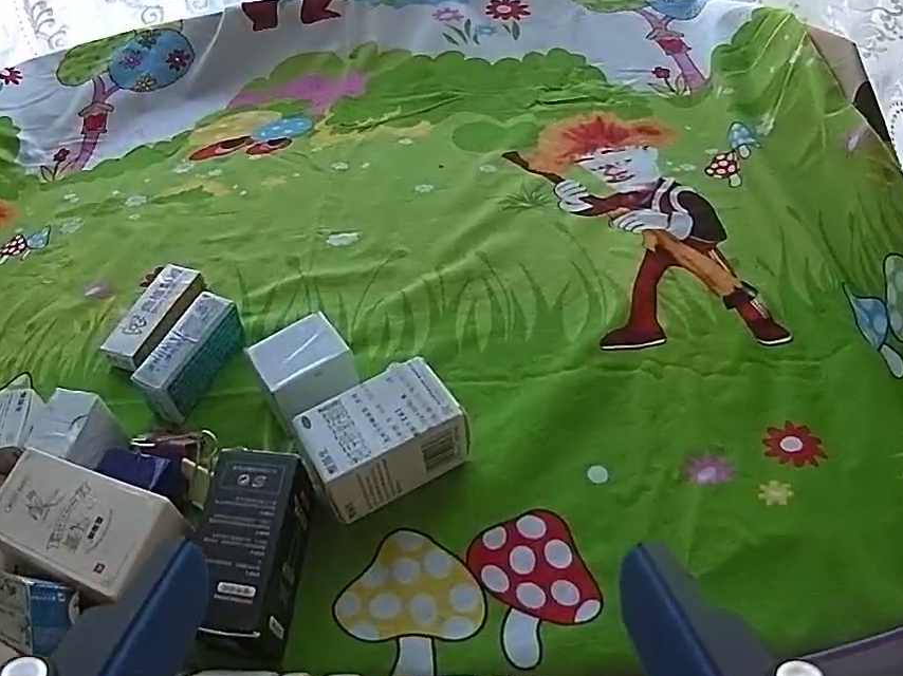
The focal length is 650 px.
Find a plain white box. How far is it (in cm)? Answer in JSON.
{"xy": [301, 365], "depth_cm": 30.8}
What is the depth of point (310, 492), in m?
0.293
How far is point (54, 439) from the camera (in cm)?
29.1
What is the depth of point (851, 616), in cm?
23.0
